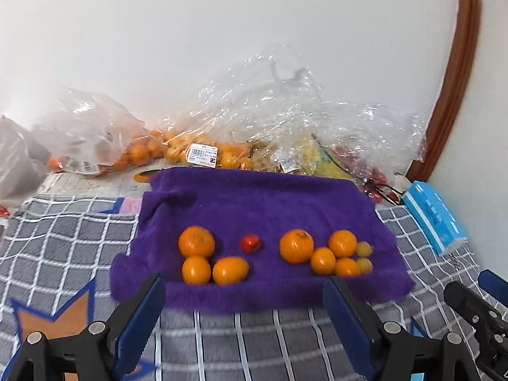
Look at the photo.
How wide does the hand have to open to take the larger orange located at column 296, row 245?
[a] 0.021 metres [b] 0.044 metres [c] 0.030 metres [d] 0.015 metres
b

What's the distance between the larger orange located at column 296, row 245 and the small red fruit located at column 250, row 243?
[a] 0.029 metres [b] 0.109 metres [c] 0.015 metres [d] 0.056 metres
d

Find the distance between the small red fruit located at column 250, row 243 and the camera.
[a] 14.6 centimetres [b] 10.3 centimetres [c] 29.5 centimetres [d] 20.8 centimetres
c

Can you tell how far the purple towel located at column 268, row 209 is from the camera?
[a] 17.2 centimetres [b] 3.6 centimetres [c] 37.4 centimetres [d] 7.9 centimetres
c

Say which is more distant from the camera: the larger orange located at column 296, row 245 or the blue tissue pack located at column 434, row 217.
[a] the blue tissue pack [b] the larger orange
a

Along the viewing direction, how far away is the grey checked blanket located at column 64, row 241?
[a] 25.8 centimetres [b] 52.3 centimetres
a

